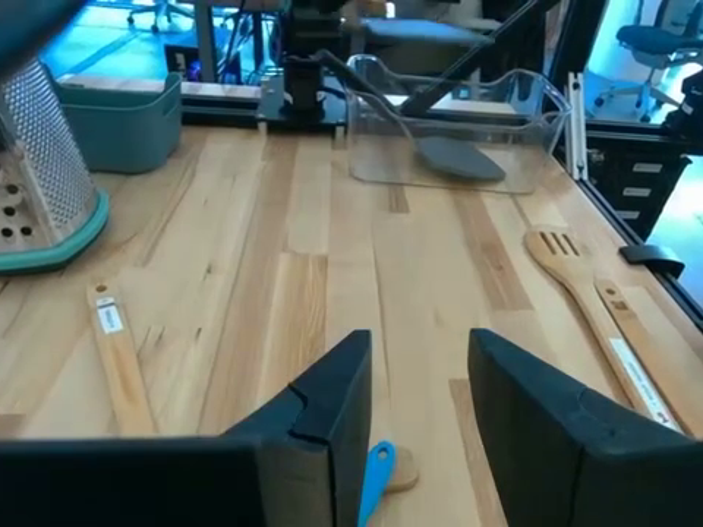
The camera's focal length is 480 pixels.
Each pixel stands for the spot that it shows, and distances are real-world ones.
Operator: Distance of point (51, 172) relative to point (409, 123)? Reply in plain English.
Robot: Point (51, 172) lies at a distance from point (409, 123) of about 34.6 centimetres.
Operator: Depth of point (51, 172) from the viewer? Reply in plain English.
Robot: The depth of point (51, 172) is 38.0 centimetres.
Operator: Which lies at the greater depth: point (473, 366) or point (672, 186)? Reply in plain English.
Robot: Of point (473, 366) and point (672, 186), the one with the larger depth is point (672, 186).
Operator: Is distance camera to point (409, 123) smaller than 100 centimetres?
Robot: yes
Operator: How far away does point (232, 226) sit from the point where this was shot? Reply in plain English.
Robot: The distance between the lens and point (232, 226) is 47.6 centimetres.
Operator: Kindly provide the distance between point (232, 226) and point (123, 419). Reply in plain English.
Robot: A string stretched from point (232, 226) to point (123, 419) would measure 22.6 centimetres.
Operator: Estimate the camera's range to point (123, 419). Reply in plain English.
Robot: From the lens, point (123, 419) is about 29.3 centimetres away.
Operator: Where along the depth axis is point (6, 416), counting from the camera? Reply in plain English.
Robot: Point (6, 416) has a depth from the camera of 29.6 centimetres.
